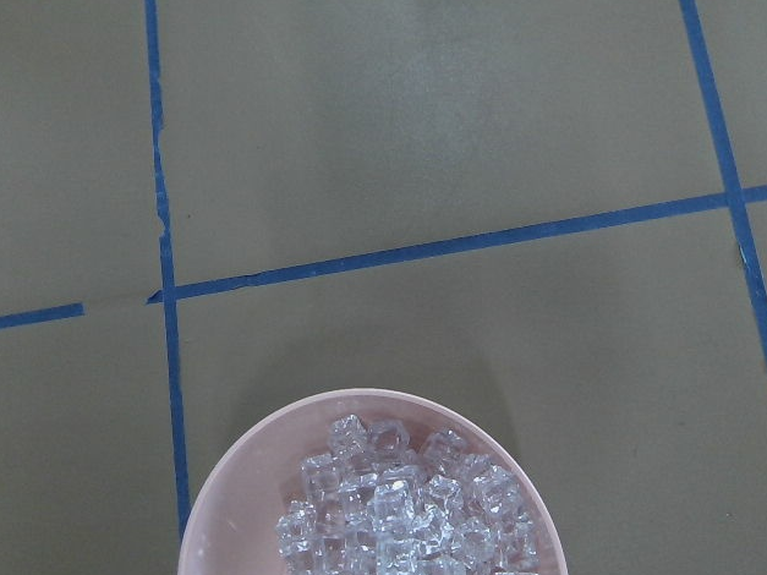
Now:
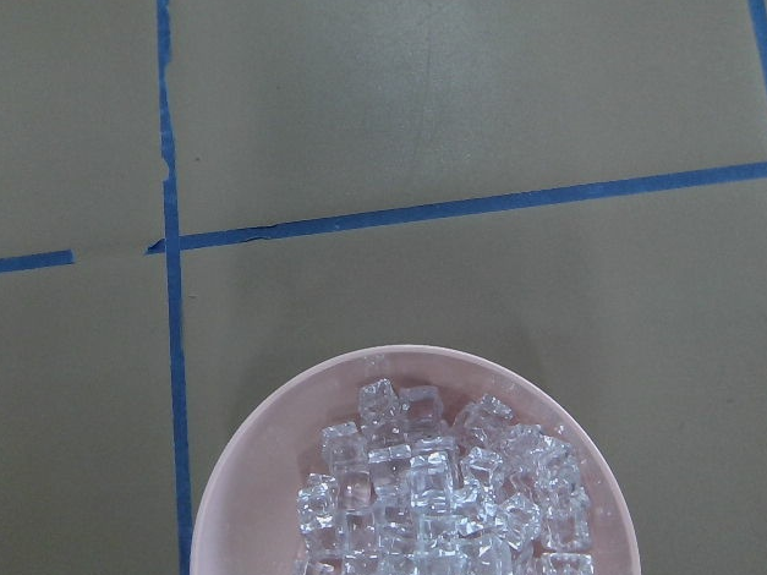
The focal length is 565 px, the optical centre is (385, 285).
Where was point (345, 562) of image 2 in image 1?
out of view
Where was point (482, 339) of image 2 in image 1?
[448, 372]
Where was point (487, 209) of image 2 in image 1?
[449, 251]
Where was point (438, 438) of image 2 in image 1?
[403, 467]
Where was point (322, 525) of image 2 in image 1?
[299, 549]
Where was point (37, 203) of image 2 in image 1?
[51, 262]
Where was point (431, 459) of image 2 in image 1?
[394, 487]
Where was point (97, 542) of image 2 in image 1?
[111, 565]
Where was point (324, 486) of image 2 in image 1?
[302, 513]
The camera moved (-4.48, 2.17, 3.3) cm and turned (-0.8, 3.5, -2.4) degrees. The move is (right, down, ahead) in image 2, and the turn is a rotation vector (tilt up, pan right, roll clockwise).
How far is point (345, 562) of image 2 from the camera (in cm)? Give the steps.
Match in image 1: out of view, so can't triangulate
Depth by eye ≈ 31.4 cm
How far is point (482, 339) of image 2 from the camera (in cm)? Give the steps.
Match in image 1: (448, 372)
Lens distortion: small
With the camera's turn undone = (448, 372) rotated by (0.8, -3.5, 2.4) degrees = (410, 365)
Shift in x = 410 - 482 = -72 px
Pixels from centre = 410 - 385 = 25 px
Depth = (focal length · move right - pixels from centre · move ahead) / shift = (565 · (-4.48) - 25 · 3.3) / (-72) = (-2531.2 - 82.5) / (-72) = -2613.7 / (-72) = 36.3 cm
